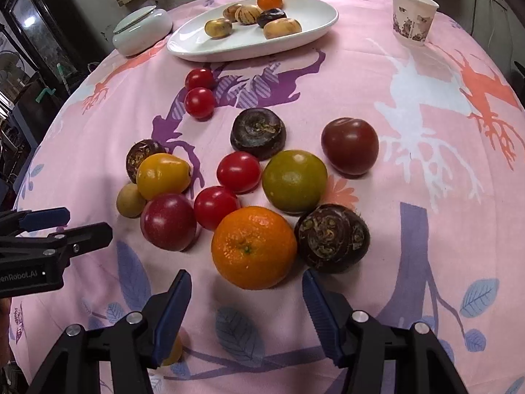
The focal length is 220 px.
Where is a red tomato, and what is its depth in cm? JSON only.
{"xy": [215, 207], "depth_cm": 13.4}
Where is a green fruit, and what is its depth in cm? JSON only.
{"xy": [295, 181], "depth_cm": 12.2}
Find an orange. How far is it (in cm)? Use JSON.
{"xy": [253, 247], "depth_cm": 10.6}
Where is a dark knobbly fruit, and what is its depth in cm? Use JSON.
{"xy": [332, 238], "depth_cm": 11.5}
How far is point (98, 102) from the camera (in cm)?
29.2
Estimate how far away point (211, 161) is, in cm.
17.8
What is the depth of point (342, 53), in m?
0.196
